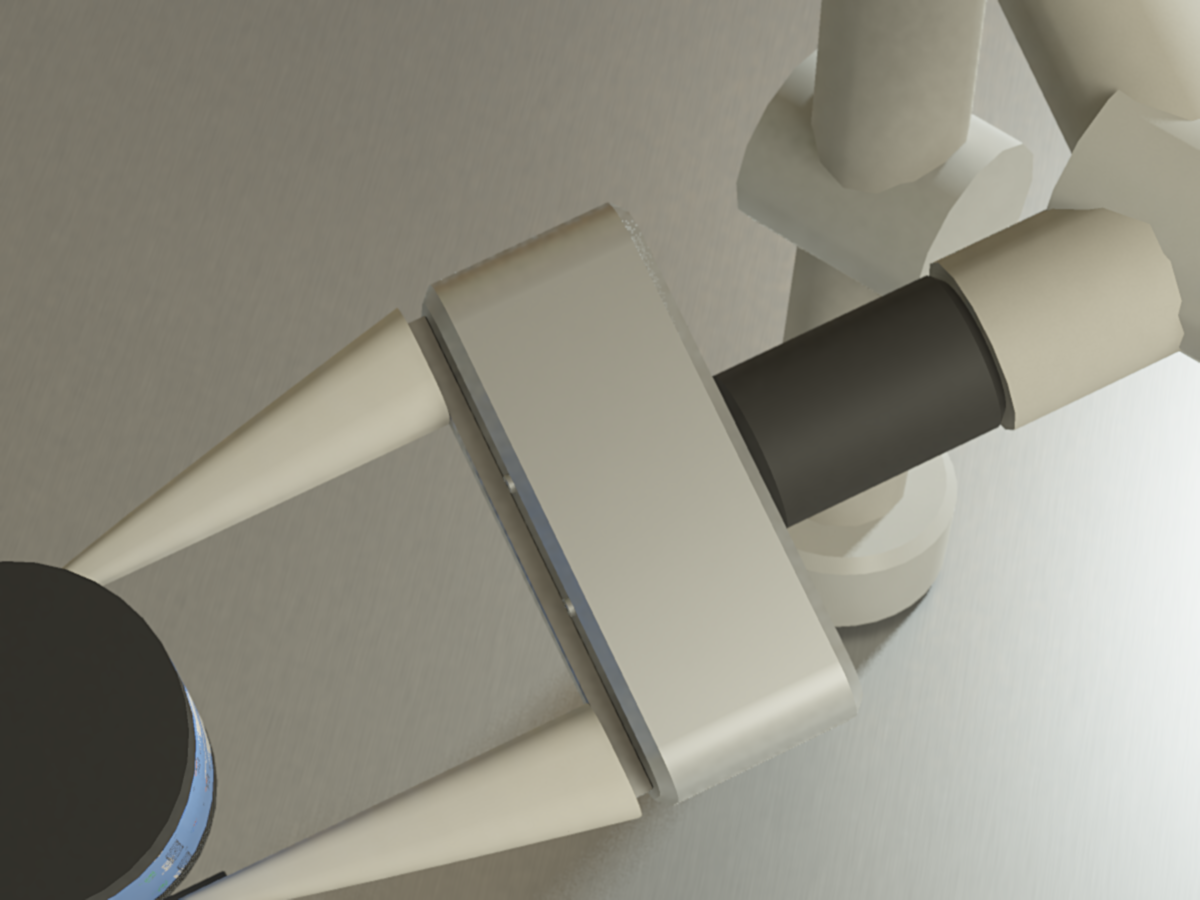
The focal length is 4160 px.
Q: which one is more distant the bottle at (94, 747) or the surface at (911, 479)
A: the surface at (911, 479)
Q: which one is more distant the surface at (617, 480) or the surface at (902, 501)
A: the surface at (902, 501)
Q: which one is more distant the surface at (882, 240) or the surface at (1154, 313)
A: the surface at (882, 240)
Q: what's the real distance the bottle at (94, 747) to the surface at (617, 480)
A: 0.19 m
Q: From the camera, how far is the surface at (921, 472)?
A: 1.38 m
